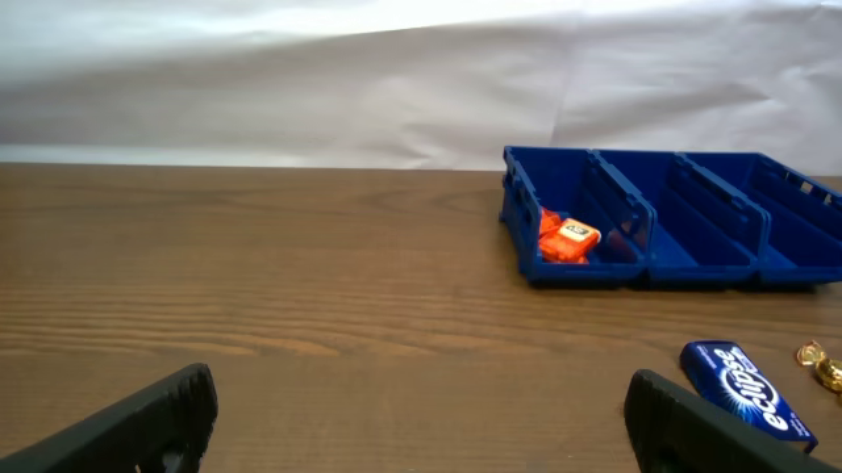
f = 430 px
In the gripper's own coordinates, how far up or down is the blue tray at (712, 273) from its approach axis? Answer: 12.2 cm down.
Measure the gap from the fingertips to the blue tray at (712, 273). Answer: 38.6 cm.
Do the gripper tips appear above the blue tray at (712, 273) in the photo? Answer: No.
